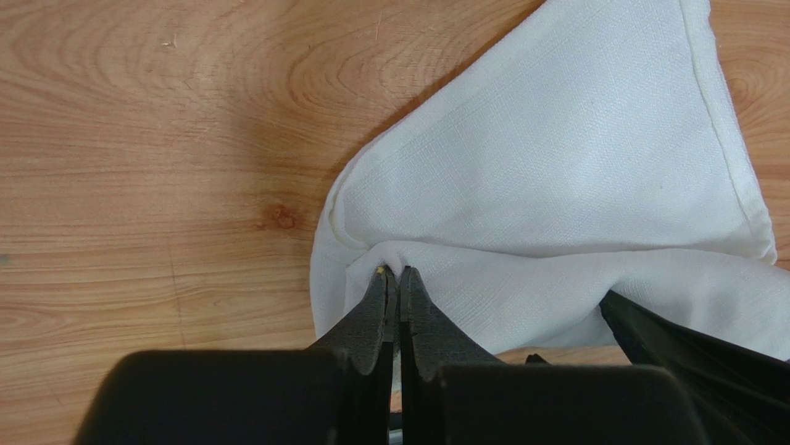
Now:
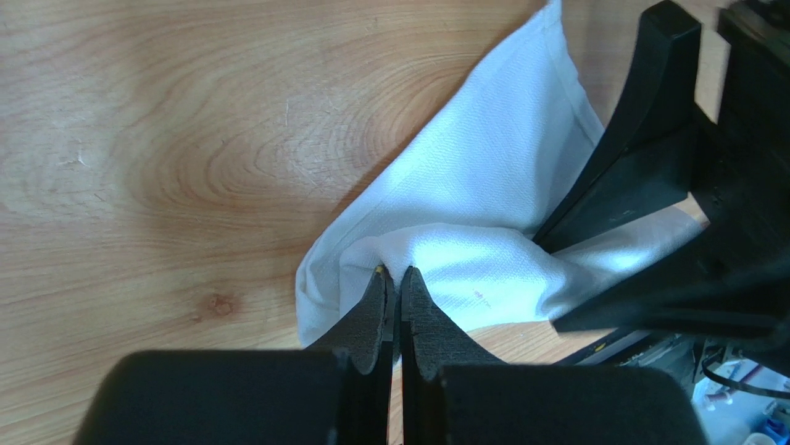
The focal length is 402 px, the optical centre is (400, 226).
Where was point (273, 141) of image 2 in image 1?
[359, 55]
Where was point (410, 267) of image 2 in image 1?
moved
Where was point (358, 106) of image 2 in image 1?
[457, 30]
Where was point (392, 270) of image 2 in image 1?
moved
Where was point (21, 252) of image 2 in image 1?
[117, 126]
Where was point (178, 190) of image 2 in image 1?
[259, 91]
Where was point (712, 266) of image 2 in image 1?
moved
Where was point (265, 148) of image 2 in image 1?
[350, 61]
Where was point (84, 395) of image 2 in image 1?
[156, 273]
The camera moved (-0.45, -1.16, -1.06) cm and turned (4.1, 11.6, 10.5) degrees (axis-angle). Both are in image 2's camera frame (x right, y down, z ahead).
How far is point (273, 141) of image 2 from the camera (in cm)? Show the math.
Same point in image 1: (359, 55)
Lens distortion: small
Without the rotation = (359, 55) rotated by (-4.1, -11.6, -10.5) degrees = (247, 98)
Shift in y = 98 - 141 = -43 px
Pixels from centre = 98 - 226 = -128 px
Depth = (focal length × move down - pixels from centre × move ahead) / shift = (402 × (-1.16) - (-128) × (-1.06)) / (-43) = (-466.32 - 135.68) / (-43) = -602 / (-43) = 14.0 cm
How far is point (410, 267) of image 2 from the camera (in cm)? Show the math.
Same point in image 1: it moved, so can't triangulate
Depth ≈ 14.1 cm
